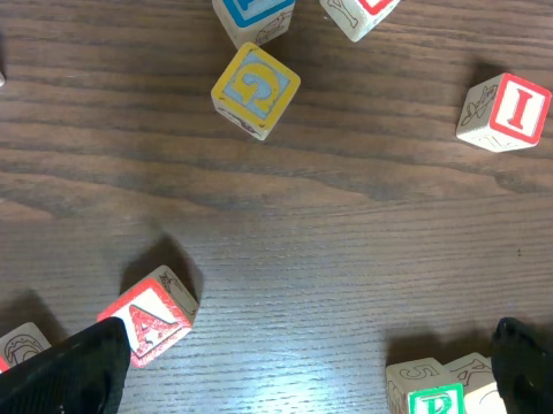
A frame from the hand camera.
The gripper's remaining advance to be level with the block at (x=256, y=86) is 102 mm.
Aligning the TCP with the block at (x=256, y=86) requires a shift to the left.
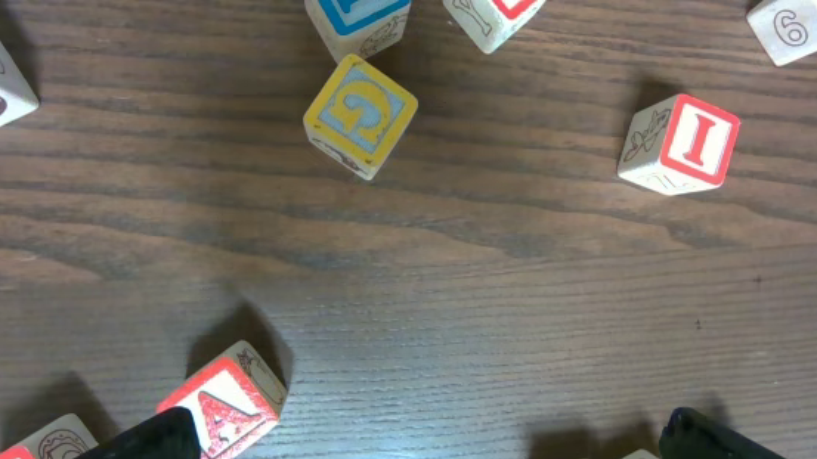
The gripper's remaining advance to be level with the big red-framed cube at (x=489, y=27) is 136 mm.
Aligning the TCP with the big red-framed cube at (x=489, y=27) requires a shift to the right.
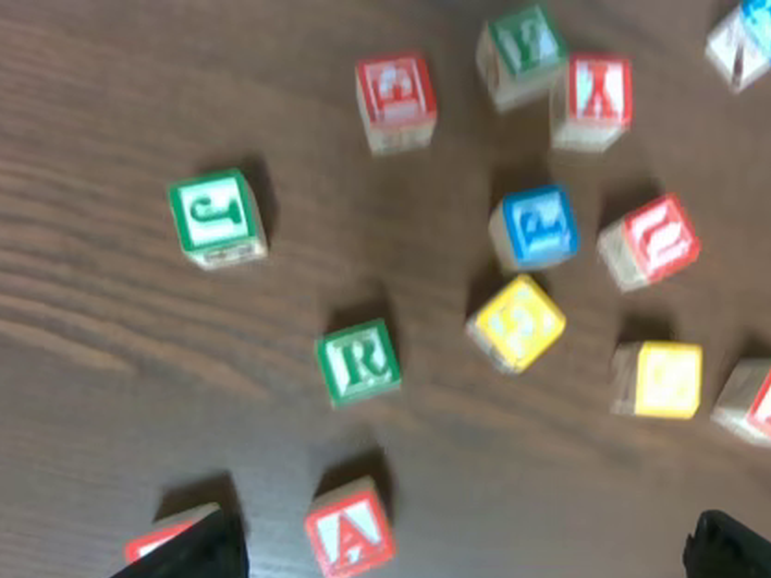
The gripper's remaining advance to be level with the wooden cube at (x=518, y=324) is 167 mm.
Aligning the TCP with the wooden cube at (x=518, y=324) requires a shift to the right.
